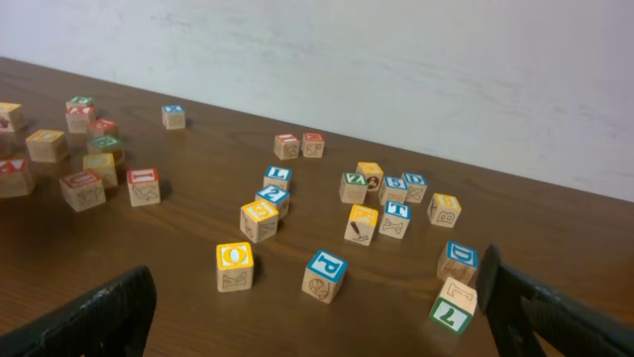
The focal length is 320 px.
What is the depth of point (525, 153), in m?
0.57
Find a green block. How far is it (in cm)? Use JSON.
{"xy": [448, 313], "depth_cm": 28.4}
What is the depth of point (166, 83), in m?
0.65
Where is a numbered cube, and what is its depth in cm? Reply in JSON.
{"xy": [327, 267], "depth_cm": 28.3}
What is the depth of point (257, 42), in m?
0.57
